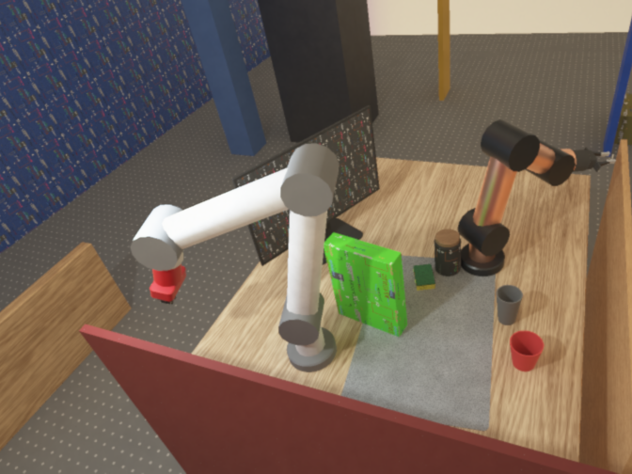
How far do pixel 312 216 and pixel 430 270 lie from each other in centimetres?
63.5

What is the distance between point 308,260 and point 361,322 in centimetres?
41.5

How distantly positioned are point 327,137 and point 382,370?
0.735 m

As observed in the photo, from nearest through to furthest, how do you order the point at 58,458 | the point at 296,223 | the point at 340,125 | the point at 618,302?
1. the point at 296,223
2. the point at 618,302
3. the point at 340,125
4. the point at 58,458

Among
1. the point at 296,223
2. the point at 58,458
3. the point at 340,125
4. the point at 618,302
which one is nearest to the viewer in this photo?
the point at 296,223

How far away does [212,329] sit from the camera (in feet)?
5.024

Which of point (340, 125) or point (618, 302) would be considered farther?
point (340, 125)

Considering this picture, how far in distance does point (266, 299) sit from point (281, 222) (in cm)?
25.6

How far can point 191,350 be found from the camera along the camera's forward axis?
237.5cm

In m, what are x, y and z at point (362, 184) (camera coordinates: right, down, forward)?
(0.169, -0.189, 1.749)

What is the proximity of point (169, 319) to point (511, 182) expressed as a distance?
1.886 metres

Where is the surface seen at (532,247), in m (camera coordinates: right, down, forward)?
(0.713, 0.036, 1.549)

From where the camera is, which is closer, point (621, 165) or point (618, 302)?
point (618, 302)

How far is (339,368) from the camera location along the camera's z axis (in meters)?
1.332

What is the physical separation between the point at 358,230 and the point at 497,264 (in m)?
0.514

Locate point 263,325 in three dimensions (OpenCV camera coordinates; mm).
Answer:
(-159, 273, 1503)

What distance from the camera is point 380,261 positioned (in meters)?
1.213

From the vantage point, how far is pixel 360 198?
177.4 centimetres

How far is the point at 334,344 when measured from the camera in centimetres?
135.5

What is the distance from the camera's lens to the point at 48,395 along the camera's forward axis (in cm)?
230.4

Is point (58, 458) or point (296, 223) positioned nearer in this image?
point (296, 223)

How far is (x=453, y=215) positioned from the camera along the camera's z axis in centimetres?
174.8

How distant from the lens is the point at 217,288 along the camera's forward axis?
2685 millimetres
